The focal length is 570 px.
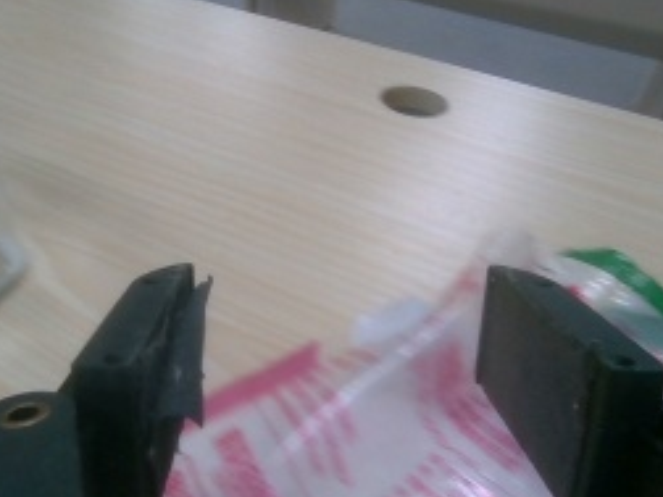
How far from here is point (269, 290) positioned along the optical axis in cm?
26.7

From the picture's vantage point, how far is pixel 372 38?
7.357ft

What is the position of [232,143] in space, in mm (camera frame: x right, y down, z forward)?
(-63, -66, 359)

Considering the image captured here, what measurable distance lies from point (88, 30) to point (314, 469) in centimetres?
45.5

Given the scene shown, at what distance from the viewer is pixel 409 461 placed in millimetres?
147

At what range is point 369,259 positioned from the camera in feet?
0.958

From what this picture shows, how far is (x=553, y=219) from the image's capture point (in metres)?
0.335

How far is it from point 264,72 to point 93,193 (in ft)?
0.618

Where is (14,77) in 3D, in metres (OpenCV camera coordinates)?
(-0.229, -0.124, 0.398)

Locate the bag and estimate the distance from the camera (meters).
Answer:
(348,474), 0.141 meters

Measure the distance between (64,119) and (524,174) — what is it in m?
0.297

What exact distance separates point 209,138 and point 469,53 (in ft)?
6.583

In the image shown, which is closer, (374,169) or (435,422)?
(435,422)

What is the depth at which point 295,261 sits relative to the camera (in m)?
0.283

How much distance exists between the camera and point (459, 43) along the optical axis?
2172 millimetres

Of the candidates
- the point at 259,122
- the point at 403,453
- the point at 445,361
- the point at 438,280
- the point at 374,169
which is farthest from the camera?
the point at 259,122

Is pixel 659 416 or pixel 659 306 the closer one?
pixel 659 416

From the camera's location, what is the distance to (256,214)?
30.9cm
